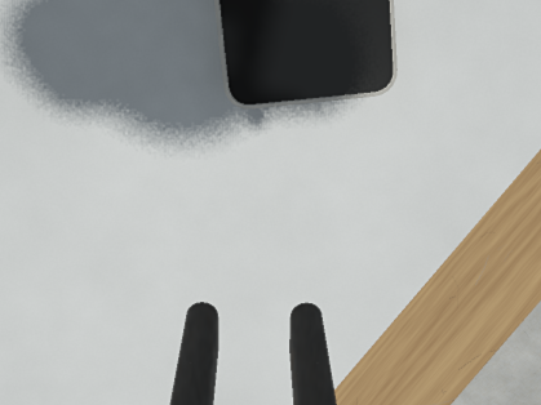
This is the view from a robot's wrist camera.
Question: Could you work out the distance between the spot at pixel 136,244 and the spot at pixel 464,151, in m? Use a full sentence.
Answer: distance from the spot at pixel 136,244 to the spot at pixel 464,151 is roughly 0.142 m

Question: What's the depth of the spot at pixel 535,5 in this frame, in m? Use a full sentence.
Answer: The distance between the lens and the spot at pixel 535,5 is 0.296 m.

Question: What depth would a depth sensor at the camera report for the spot at pixel 60,99, in m? Use a full sentence.
Answer: In camera coordinates, the spot at pixel 60,99 has a depth of 0.296 m.

Question: Checking: how far is the spot at pixel 151,352 from my camera right now, in m? Use a full sentence.
Answer: The depth of the spot at pixel 151,352 is 0.327 m.

Question: Say whether the spot at pixel 464,151 is located less than 0.2 m from the camera that shot this. Write 1 for yes and 0 for no.
Answer: 0

Question: How far away from the viewer does the spot at pixel 136,244 sit, in m? Use a full sentence.
Answer: The distance between the lens and the spot at pixel 136,244 is 0.313 m.

